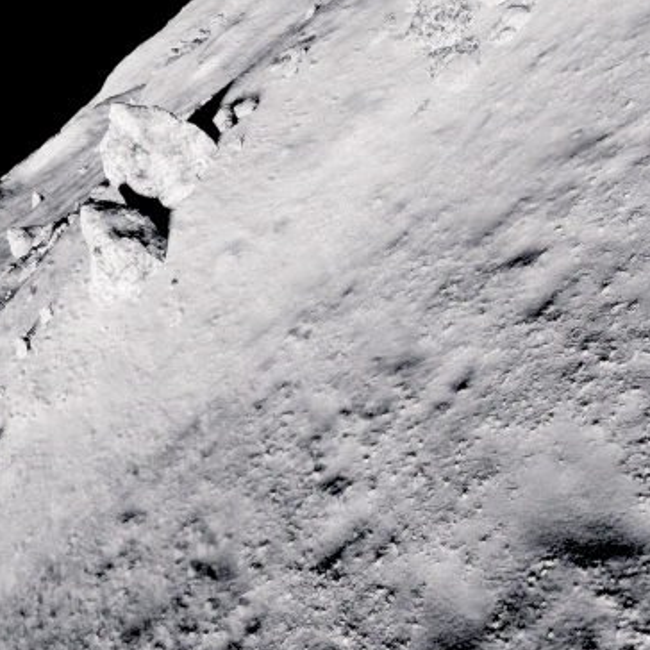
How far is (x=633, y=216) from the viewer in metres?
6.90

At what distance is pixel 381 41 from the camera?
15.5 m

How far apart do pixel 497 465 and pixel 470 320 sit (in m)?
2.37

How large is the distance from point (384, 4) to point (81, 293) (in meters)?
13.4

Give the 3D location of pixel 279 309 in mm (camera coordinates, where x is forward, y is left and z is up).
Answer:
(12745, 987, 372)

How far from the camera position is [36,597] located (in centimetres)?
1233

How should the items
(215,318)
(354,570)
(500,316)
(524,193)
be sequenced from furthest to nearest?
(215,318)
(524,193)
(500,316)
(354,570)

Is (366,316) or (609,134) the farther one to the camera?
(366,316)

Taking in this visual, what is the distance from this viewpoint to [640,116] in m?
7.65

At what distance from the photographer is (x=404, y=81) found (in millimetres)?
13781

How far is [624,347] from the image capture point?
5913 mm

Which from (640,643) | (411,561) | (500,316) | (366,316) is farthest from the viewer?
(366,316)

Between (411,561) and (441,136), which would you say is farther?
(441,136)

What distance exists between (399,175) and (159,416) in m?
7.77

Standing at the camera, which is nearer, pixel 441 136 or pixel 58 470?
pixel 441 136

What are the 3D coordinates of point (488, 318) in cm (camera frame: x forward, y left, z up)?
(779, -227, 10)

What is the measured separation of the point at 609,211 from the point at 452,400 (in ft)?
10.6

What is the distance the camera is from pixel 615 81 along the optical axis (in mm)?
8438

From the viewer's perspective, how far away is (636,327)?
593 cm

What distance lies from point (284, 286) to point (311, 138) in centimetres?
496

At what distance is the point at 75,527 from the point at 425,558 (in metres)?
9.56

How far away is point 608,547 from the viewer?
4.90m

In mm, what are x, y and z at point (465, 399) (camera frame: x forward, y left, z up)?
(7292, -1807, -931)
